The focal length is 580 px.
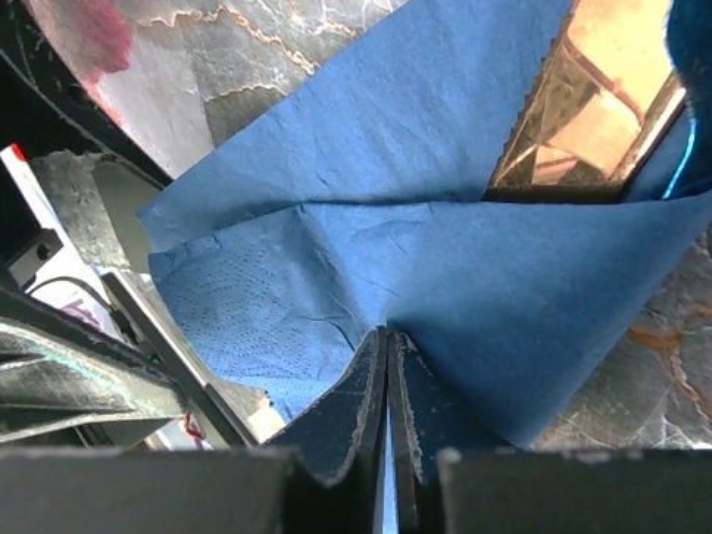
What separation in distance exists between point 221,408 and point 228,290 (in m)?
0.279

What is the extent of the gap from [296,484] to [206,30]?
14.3 centimetres

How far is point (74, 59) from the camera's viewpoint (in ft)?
0.868

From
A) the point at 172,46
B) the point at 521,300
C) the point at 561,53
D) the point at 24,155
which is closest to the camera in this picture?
the point at 561,53

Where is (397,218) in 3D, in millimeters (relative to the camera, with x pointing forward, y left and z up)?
(115, -9, 10)

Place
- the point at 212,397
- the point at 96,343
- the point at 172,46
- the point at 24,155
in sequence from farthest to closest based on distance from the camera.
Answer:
1. the point at 212,397
2. the point at 24,155
3. the point at 172,46
4. the point at 96,343

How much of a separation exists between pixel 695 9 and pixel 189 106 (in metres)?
0.158

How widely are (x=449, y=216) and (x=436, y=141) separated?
0.53 inches

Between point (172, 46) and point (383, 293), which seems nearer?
point (383, 293)

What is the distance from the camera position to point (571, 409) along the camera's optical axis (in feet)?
0.366

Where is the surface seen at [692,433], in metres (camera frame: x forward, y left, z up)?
(0.091, -0.055, -0.027)

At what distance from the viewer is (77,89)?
0.638 feet

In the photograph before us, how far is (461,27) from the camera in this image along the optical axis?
3.37 inches

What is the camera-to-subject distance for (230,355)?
17.2cm

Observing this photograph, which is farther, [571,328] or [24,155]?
[24,155]

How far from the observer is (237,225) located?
0.159m

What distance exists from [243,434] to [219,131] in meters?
0.274

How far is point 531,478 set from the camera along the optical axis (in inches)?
1.29

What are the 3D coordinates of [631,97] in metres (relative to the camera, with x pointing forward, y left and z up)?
(0.070, -0.035, 0.022)

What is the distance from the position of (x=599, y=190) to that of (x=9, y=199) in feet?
0.685

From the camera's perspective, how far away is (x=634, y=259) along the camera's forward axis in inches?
2.98

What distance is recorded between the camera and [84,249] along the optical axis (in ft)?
0.711

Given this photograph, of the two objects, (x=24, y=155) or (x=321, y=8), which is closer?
(x=321, y=8)
